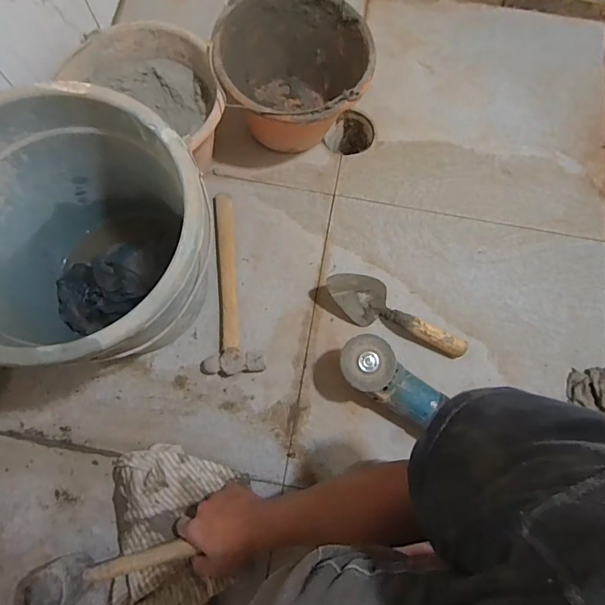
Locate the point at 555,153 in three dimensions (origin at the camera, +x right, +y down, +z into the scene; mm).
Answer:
(493, -290, 794)

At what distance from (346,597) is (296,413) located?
1.346ft

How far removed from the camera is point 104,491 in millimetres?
627

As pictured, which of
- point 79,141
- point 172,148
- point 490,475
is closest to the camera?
point 490,475

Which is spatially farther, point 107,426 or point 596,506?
point 107,426

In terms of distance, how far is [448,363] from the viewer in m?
0.675

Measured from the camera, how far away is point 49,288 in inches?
25.01

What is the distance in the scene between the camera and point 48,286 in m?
0.633

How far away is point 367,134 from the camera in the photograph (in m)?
0.804

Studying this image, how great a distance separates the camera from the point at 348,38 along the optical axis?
0.690 metres

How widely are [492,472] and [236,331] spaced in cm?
46.6

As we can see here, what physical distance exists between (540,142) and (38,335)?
0.947 meters

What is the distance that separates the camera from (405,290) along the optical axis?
0.712 metres

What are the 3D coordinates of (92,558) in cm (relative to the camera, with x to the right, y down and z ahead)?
(-31.0, 37.8, 60.4)

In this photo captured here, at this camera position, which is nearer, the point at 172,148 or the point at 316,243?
the point at 172,148

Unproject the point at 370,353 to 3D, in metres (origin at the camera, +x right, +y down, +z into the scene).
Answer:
(0.099, 0.075, 0.595)

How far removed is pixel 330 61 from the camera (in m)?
0.748

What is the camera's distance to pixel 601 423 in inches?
9.56

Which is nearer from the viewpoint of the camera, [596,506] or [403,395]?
[596,506]

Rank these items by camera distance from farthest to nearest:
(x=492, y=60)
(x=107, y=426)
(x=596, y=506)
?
(x=492, y=60)
(x=107, y=426)
(x=596, y=506)

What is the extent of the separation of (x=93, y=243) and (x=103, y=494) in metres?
0.398

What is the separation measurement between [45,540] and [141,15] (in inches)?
38.47

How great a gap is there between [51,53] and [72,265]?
14.18 inches
